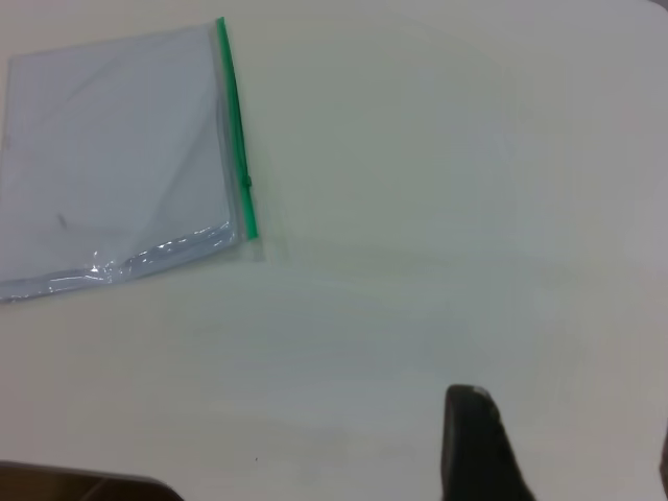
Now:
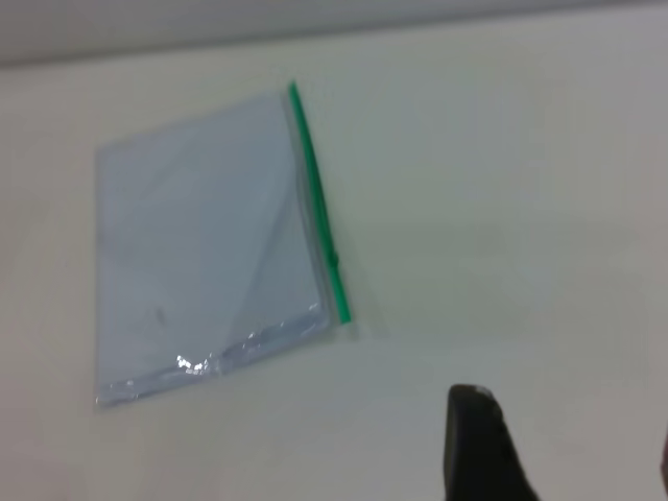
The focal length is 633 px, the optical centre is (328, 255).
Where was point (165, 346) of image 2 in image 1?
[66, 250]
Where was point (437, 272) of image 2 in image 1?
[343, 203]
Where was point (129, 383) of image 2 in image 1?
[25, 283]
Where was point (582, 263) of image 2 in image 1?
[473, 205]
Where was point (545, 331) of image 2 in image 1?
[434, 260]
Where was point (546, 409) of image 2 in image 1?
[428, 325]
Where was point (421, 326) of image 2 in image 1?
[323, 248]
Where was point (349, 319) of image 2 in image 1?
[256, 236]
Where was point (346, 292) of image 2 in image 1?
[255, 214]
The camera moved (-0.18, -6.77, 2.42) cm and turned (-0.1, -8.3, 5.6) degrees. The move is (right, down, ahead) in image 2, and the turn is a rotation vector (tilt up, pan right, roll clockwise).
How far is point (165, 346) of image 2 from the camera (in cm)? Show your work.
In image 1: (66, 250)
Lens distortion: small
With the camera's turn undone = (66, 250) rotated by (0.1, 8.3, -5.6) degrees = (169, 269)
Disparity in y = 269 - 346 = -77 px
Pixels from centre = 269 - 255 = 14 px
Depth = (focal length · move down - pixels from centre · move ahead) / disparity = (633 · (-6.77) - 14 · 2.42) / (-77) = (-4285.41 - 33.88) / (-77) = -4319.29 / (-77) = 56.1 cm
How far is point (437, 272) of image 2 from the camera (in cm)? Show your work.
In image 1: (343, 203)
Lens distortion: small
With the camera's turn undone = (343, 203) rotated by (0.1, 8.3, -5.6) degrees = (430, 195)
Disparity in y = 195 - 272 = -77 px
Pixels from centre = 195 - 255 = -60 px
Depth = (focal length · move down - pixels from centre · move ahead) / disparity = (633 · (-6.77) - (-60) · 2.42) / (-77) = (-4285.41 - (-145.2)) / (-77) = -4140.21 / (-77) = 53.8 cm
